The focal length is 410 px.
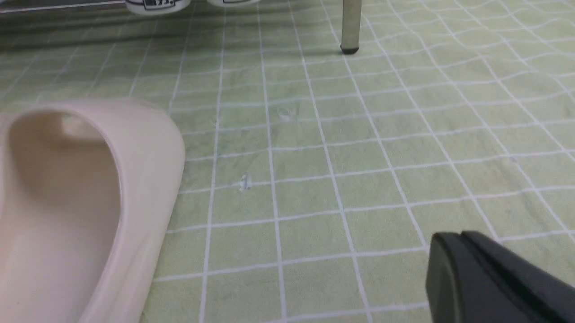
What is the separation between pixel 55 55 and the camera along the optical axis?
1.758 feet

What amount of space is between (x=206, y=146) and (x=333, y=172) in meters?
0.12

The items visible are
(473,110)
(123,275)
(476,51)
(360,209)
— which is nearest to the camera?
(123,275)

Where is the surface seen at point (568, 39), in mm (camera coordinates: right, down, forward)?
(348, -155, 502)

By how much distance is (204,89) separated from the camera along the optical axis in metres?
0.45

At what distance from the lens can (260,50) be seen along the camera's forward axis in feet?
1.71

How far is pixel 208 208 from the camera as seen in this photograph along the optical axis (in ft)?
1.03

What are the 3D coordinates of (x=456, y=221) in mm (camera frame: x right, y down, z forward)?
(121, 41, 294)

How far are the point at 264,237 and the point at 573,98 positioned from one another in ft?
1.12

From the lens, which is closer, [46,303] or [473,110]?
[46,303]

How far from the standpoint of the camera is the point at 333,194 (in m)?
0.32

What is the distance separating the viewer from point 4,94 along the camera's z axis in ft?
1.52

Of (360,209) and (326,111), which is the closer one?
(360,209)

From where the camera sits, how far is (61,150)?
11.90 inches

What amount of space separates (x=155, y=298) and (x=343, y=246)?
12.7cm

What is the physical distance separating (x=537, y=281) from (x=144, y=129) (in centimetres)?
27.6

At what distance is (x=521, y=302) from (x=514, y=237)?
226 mm

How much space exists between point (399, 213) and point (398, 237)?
2.4 centimetres

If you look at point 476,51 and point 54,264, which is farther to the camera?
point 476,51

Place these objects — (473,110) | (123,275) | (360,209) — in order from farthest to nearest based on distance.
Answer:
(473,110) > (360,209) > (123,275)

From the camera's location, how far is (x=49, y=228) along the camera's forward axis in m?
0.28

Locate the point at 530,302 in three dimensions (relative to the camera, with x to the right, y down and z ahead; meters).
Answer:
(0.050, 0.028, 0.084)

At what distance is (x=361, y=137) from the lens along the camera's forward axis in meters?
0.37
